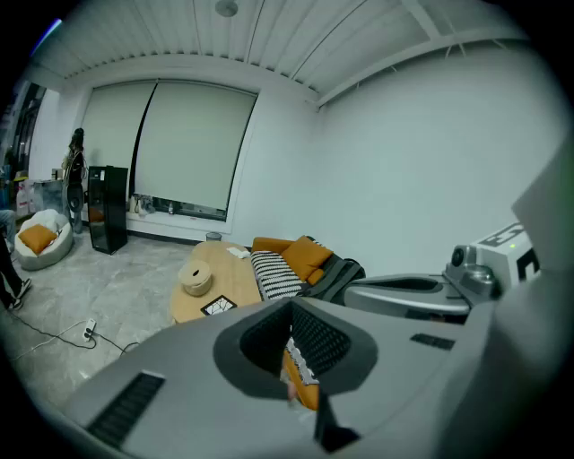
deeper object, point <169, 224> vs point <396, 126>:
Point <169, 224>
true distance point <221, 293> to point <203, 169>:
1.8 meters
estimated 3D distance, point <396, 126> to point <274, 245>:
1.6 meters
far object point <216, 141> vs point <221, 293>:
Point <216, 141>
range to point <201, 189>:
1.8 meters
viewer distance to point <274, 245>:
1.5 meters
